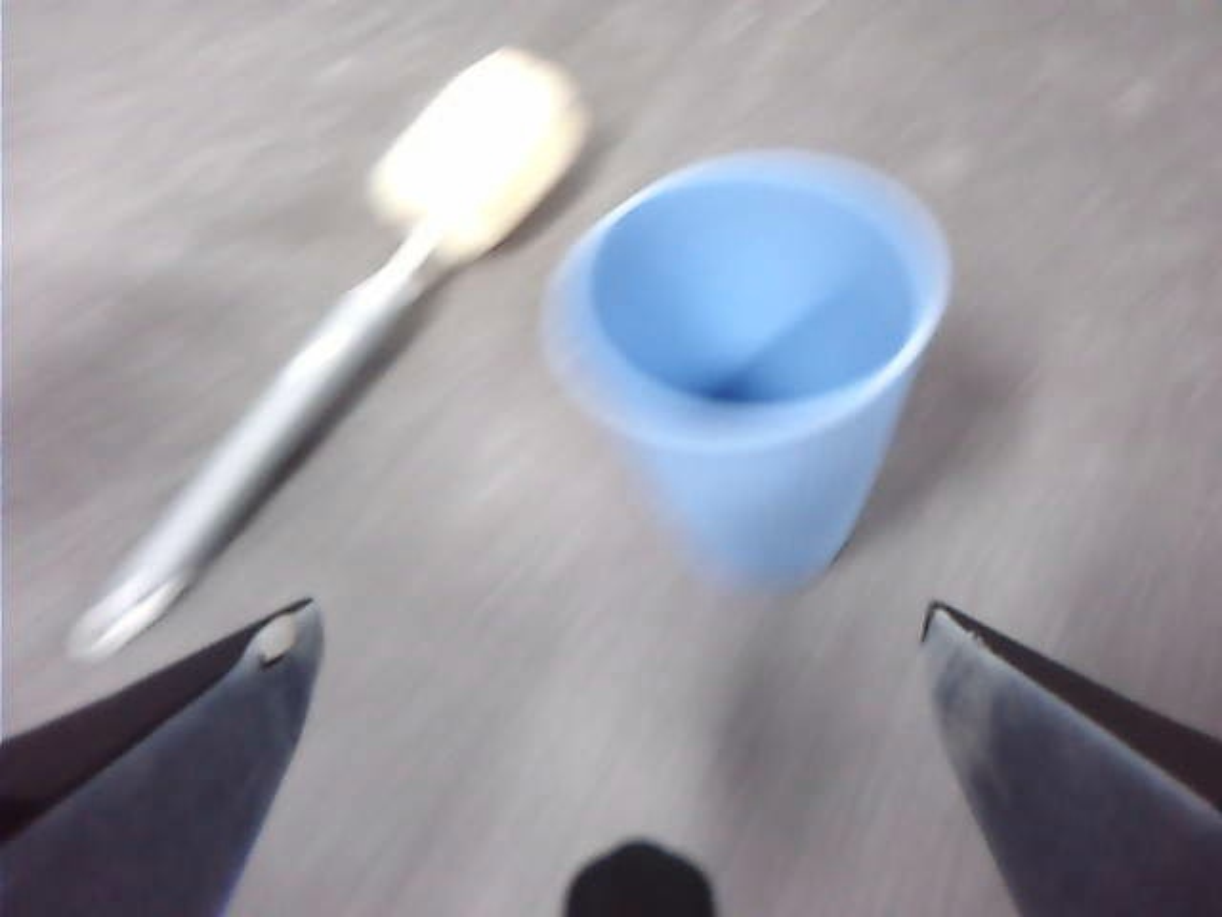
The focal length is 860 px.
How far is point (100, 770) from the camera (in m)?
0.08
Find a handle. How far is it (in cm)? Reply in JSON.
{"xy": [239, 469], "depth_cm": 29.8}
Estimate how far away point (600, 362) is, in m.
0.20
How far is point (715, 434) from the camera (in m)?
0.18
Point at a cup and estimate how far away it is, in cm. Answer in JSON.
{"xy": [745, 316], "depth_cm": 24.9}
